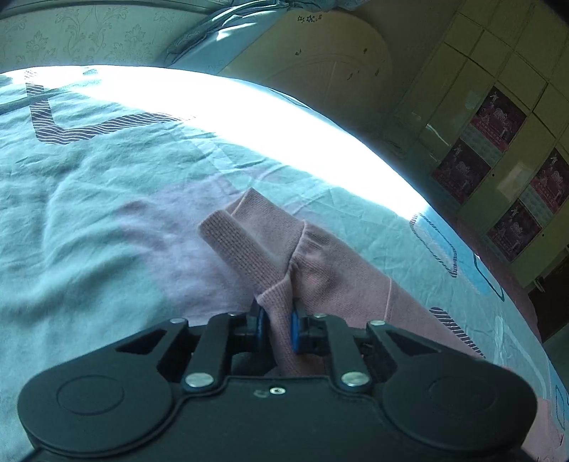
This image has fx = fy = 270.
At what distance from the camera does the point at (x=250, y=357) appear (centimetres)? ~12.5cm
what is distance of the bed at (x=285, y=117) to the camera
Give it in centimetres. ~38.1cm
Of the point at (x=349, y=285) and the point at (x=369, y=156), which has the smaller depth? The point at (x=349, y=285)
